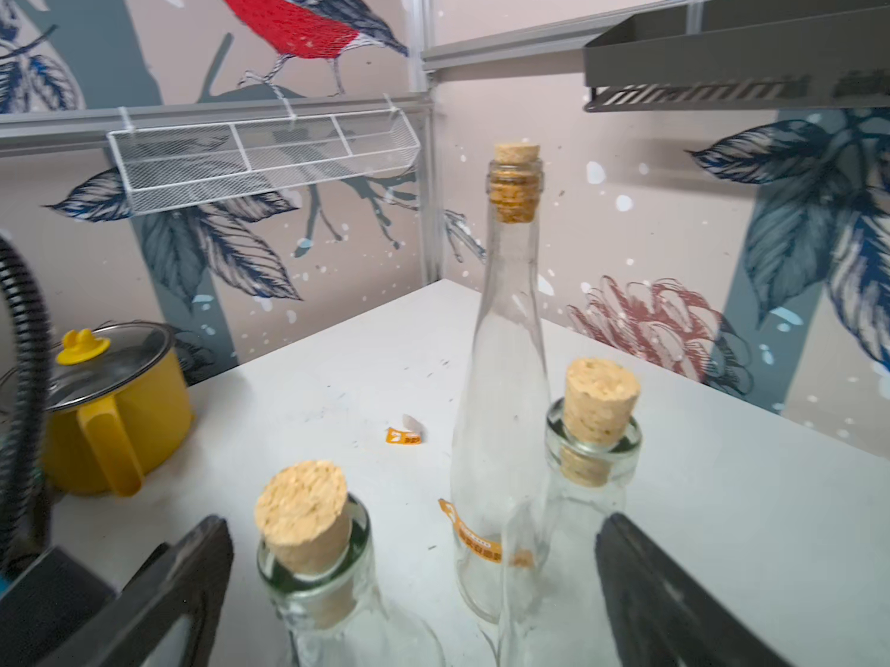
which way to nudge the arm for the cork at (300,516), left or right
left
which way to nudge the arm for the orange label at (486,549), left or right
right
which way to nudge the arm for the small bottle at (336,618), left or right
left
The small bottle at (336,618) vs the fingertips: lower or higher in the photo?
lower
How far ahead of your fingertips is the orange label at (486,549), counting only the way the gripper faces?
116 mm
